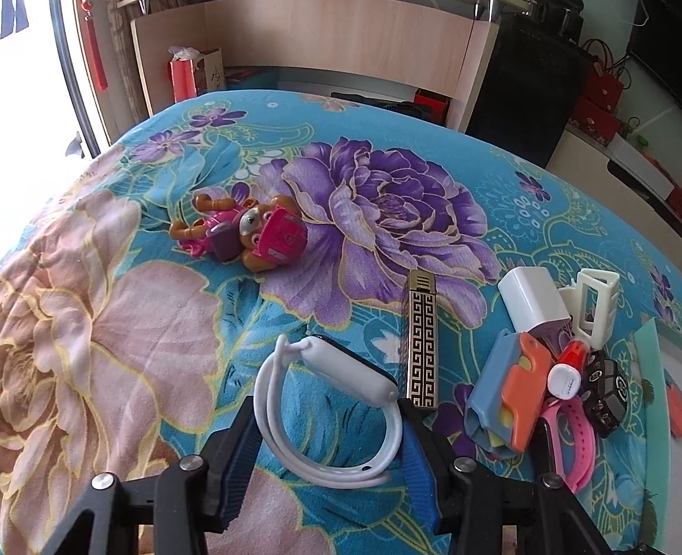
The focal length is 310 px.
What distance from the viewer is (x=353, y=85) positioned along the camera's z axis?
135.8 cm

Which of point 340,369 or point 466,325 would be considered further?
point 466,325

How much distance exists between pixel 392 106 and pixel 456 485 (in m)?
1.034

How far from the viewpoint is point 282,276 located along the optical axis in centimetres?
18.6

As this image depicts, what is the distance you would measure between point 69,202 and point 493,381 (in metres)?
0.357

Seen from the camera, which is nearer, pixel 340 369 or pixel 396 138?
pixel 340 369

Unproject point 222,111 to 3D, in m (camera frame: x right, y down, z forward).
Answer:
(-0.143, -0.213, 0.330)

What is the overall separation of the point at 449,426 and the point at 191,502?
0.127m

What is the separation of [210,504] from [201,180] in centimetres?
23.8

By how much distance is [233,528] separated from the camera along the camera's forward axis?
96 millimetres

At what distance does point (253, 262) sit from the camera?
18.1 centimetres

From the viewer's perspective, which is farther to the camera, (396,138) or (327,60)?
(327,60)

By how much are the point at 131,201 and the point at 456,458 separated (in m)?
0.266

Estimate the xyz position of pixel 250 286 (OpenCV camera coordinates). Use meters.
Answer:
(-0.054, 0.004, 0.181)

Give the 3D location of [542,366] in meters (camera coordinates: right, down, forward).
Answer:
(0.116, 0.046, 0.145)

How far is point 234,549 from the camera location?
90mm

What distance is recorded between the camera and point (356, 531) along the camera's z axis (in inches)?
4.01

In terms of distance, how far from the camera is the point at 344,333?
165 millimetres

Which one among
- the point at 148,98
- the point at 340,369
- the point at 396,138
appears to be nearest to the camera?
the point at 340,369

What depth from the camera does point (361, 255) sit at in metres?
0.202

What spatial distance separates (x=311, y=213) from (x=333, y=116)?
0.605ft

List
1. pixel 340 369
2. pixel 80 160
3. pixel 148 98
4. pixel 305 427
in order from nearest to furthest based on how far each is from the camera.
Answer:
pixel 340 369, pixel 305 427, pixel 148 98, pixel 80 160

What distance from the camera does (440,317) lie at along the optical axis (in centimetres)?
18.1
